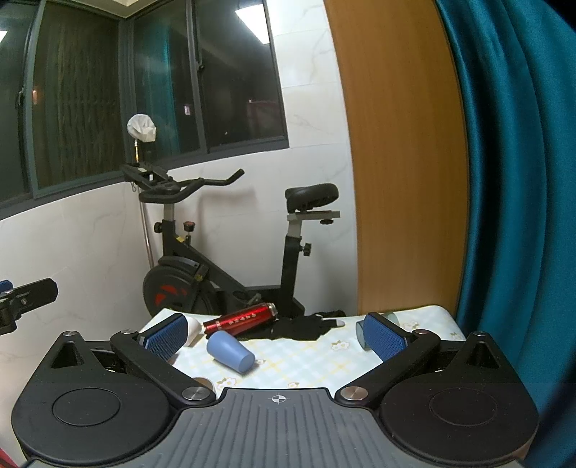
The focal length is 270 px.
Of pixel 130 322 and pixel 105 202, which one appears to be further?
pixel 130 322

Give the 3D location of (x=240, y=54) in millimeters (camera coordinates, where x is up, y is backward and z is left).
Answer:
(1022, -1113, 219)

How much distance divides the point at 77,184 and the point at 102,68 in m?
0.818

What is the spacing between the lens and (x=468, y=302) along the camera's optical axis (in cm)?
61.1

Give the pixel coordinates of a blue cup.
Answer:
[230, 351]

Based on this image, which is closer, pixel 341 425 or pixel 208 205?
pixel 341 425

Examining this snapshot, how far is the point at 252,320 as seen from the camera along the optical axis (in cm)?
66.7

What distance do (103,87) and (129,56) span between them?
266mm

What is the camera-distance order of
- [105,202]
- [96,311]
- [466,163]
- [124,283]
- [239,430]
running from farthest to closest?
1. [124,283]
2. [105,202]
3. [96,311]
4. [466,163]
5. [239,430]

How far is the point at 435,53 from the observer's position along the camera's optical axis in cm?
43.7

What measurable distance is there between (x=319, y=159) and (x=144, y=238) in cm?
104.0

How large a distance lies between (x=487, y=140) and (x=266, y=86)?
3.424 feet

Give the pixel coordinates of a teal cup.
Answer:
(360, 333)

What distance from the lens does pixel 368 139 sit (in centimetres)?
55.9

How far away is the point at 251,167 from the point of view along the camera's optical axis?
4.024 ft

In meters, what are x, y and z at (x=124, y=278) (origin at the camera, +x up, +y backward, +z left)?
(-0.141, -1.227, 0.824)

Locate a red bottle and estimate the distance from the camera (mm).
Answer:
[240,319], 660 mm

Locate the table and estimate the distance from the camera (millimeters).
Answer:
(310, 364), 548 millimeters

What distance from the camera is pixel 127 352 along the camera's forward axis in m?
0.070

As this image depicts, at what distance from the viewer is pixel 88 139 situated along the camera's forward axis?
1.164 metres

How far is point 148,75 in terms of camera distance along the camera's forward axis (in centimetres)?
127.2
